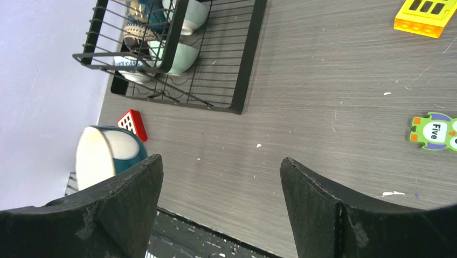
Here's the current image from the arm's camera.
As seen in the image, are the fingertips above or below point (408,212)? above
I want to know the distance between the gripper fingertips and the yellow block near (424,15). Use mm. 401 millimetres
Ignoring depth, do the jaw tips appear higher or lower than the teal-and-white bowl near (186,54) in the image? lower
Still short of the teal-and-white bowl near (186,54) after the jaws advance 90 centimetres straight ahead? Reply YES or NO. NO
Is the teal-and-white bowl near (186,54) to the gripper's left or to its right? left
